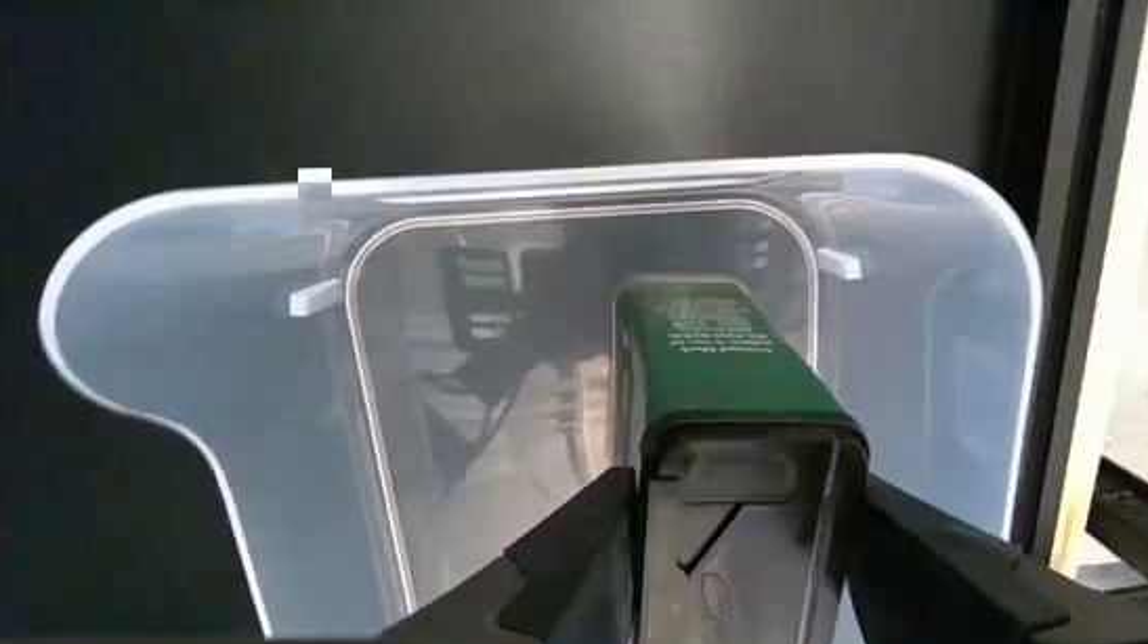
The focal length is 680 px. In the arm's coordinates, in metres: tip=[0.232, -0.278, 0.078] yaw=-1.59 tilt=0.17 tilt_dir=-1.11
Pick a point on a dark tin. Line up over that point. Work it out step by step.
Dark tin: pixel (731, 494)
Where the gripper would land: (739, 495)
Error right in the image ≈ -0.005 m
Error up in the image ≈ 0.008 m
Image right, in the arm's axes = (cos(yaw), sin(yaw)) = (cos(-1.59), sin(-1.59)) = (-0.019, -1.000)
Image up, in the arm's axes = (-sin(yaw), cos(yaw)) = (1.000, -0.019)
Move = error right × image right + error up × image up = -0.005 × (-0.019, -1.000) + 0.008 × (1.000, -0.019) = (0.008, 0.005) m
Goal = tip + move = (0.232, -0.278) + (0.008, 0.005) = (0.240, -0.273) m
Length of the move = √(0.008² + 0.005²) = 0.009 m
Lined up before the move (within 0.02 m)? 0.009 < 0.02, so yes
